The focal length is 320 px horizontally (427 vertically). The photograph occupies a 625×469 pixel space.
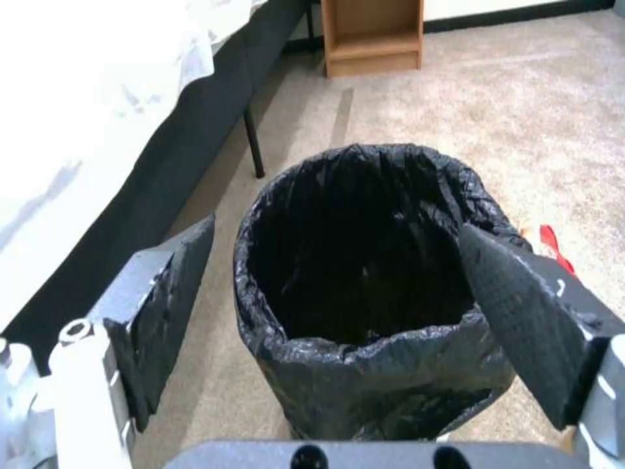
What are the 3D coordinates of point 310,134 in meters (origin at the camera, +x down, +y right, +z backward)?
(-0.246, -0.005, -1.084)

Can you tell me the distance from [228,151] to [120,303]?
106.1cm

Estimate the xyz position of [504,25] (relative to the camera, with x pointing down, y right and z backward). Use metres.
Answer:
(-0.716, 0.898, -1.471)

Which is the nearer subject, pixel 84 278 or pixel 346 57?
pixel 84 278

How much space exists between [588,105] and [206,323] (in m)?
1.142

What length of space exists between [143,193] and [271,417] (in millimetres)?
312

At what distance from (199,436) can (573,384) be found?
0.526m

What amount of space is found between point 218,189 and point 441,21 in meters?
1.275

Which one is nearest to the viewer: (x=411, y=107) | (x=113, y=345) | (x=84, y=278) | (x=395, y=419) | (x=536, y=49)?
(x=113, y=345)

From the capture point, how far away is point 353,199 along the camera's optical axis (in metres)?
0.416

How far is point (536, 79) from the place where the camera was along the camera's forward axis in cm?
108.2

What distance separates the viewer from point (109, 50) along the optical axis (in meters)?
0.325

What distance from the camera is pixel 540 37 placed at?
4.311ft

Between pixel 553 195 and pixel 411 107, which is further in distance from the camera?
pixel 411 107

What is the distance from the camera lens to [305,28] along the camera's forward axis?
5.438 ft

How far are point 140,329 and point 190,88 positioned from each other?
525 mm

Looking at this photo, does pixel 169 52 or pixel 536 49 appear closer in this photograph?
pixel 169 52

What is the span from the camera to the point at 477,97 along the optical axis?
1.068 meters

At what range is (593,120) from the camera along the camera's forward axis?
873 mm

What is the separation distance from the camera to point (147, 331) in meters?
0.080

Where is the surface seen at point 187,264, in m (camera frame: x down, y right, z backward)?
(0.008, -0.040, -0.101)

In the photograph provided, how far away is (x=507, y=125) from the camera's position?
926mm

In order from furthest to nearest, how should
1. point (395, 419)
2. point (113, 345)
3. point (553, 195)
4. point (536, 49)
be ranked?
1. point (536, 49)
2. point (553, 195)
3. point (395, 419)
4. point (113, 345)
